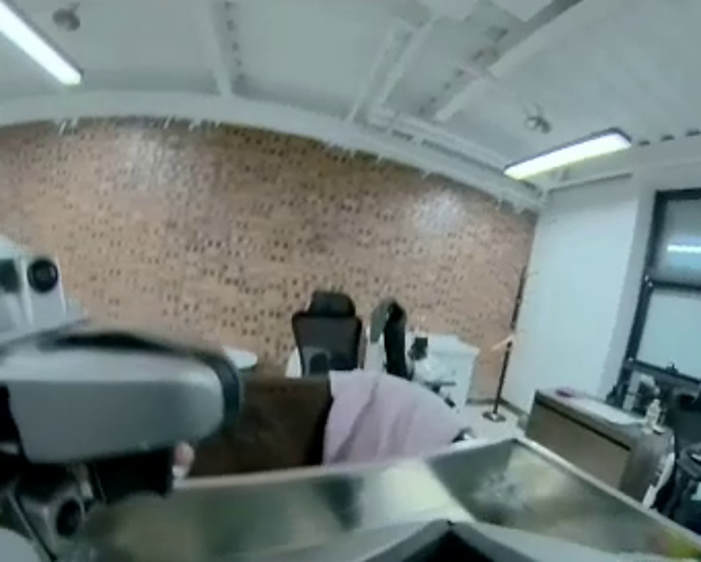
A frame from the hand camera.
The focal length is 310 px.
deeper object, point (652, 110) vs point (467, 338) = point (467, 338)
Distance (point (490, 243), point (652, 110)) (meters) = 2.13
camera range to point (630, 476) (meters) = 0.95
